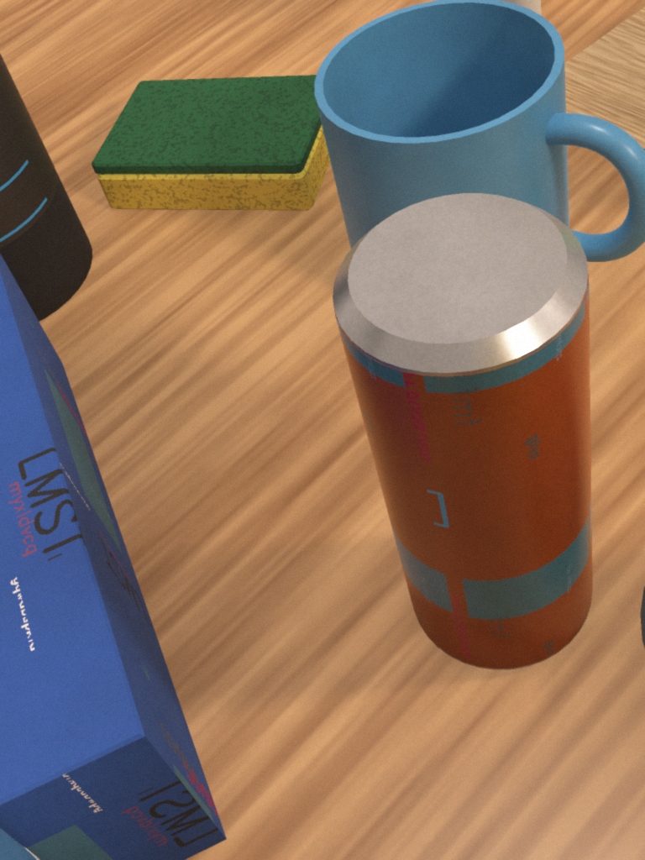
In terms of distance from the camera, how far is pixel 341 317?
0.220m

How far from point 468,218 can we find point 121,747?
13.8cm

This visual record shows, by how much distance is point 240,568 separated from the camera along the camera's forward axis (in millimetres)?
345

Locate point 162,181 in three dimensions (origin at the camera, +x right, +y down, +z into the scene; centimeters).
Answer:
(-6.9, -10.7, 46.0)

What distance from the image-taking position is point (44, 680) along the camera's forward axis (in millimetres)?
250

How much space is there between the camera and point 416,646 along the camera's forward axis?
0.315 meters

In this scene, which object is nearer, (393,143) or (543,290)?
(543,290)

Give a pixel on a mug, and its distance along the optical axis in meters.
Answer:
[458,90], 0.405 meters

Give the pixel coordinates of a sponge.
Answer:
(216, 145)

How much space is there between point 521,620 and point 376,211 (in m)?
0.153

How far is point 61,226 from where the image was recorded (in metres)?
0.435

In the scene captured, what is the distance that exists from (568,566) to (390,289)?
0.096m

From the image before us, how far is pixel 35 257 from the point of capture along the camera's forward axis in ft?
1.398

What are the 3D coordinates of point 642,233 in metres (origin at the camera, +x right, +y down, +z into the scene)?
(0.106, -0.065, 0.352)

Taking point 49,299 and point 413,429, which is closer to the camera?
point 413,429

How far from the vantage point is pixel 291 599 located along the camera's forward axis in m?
0.334

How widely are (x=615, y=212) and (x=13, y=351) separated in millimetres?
236

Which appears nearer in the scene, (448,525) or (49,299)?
(448,525)

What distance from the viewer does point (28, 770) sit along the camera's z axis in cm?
23.6
